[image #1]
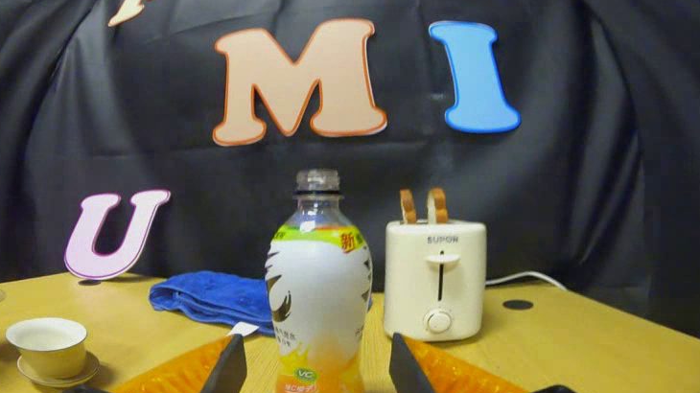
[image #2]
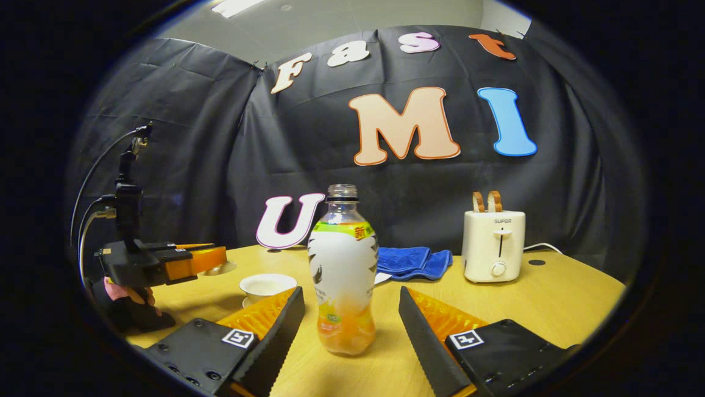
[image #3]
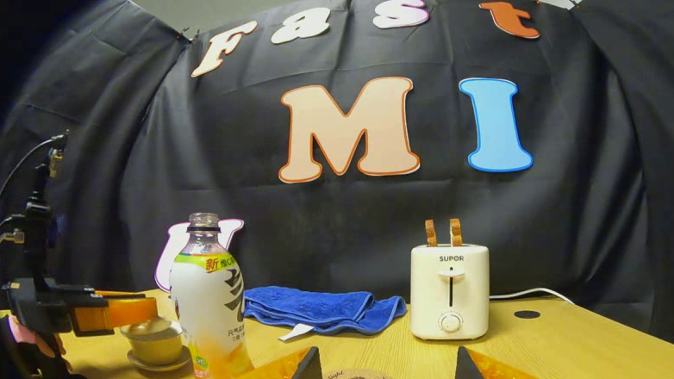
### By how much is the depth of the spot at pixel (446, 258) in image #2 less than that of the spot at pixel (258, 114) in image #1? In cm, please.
11.2 cm

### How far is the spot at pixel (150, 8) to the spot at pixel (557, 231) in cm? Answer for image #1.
130.4 cm

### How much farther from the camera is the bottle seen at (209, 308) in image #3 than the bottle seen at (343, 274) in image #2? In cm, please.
3.2 cm

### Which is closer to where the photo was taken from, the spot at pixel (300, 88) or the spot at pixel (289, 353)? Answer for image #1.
The spot at pixel (289, 353)

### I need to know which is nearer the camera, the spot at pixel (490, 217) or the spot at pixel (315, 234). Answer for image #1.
The spot at pixel (315, 234)

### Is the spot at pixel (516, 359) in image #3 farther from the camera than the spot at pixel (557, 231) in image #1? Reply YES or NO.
NO

